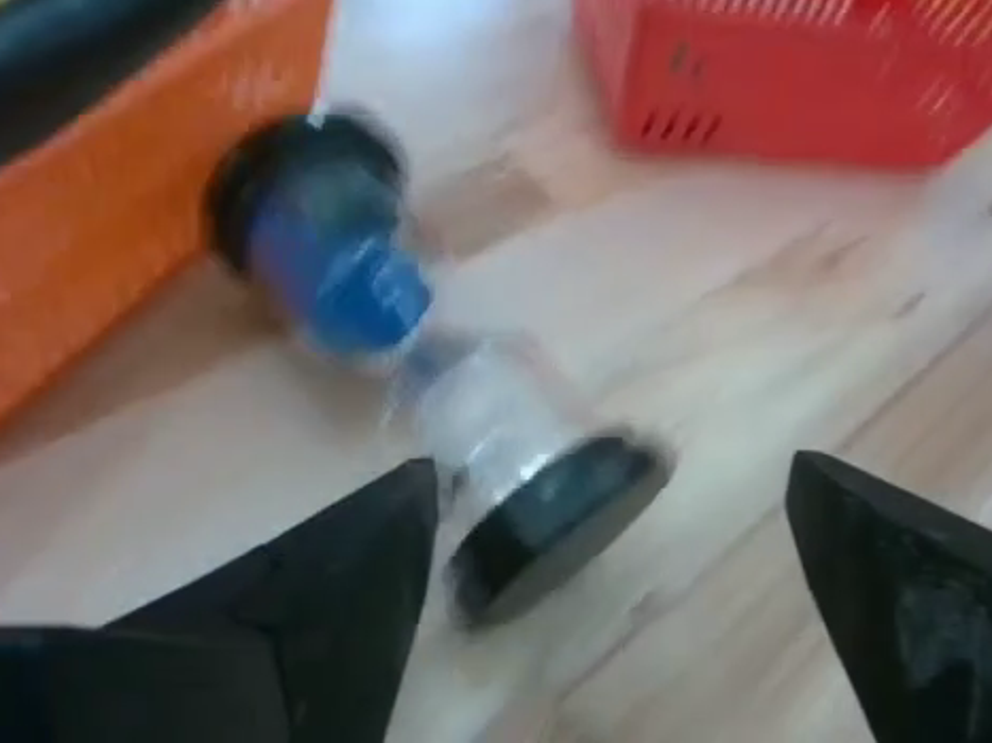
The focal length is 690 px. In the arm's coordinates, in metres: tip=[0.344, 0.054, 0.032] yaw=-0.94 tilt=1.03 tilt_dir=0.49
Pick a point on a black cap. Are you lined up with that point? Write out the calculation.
Black cap: pixel (542, 533)
Where the gripper would land if lowered straight down: (619, 492)
Gap right in the picture ≈ -0.012 m
Gap up in the picture ≈ -0.008 m
Picture right, in the arm's axes = (cos(yaw), sin(yaw)) = (cos(-0.94), sin(-0.94)) = (0.590, -0.808)
Picture up, in the arm's axes = (-sin(yaw), cos(yaw)) = (0.808, 0.590)
Move = gap right * picture right + gap up * picture up = -0.012 * (0.590, -0.808) + (-0.008) * (0.808, 0.590) = (-0.014, 0.005) m
Target = tip + move = (0.344, 0.054) + (-0.014, 0.005) = (0.330, 0.059) m
Length of the move = sqrt((-0.014)^2 + 0.005^2) = 0.015 m
Lined up (within 0.02 m)? 0.015 < 0.02, so yes
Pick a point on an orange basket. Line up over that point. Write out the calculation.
Orange basket: pixel (18, 264)
Where the gripper would land if lowered straight down: (619, 492)
Gap right in the picture ≈ -0.103 m
Gap up in the picture ≈ 0.033 m
Picture right, in the arm's axes = (cos(yaw), sin(yaw)) = (cos(-0.94), sin(-0.94)) = (0.590, -0.808)
Picture up, in the arm's axes = (-sin(yaw), cos(yaw)) = (0.808, 0.590)
Move = gap right * picture right + gap up * picture up = -0.103 * (0.590, -0.808) + 0.033 * (0.808, 0.590) = (-0.034, 0.103) m
Target = tip + move = (0.344, 0.054) + (-0.034, 0.103) = (0.310, 0.157) m
Length of the move = sqrt((-0.034)^2 + 0.103^2) = 0.108 m
Already lined up (within 0.02 m)? 0.108 >= 0.02, so no
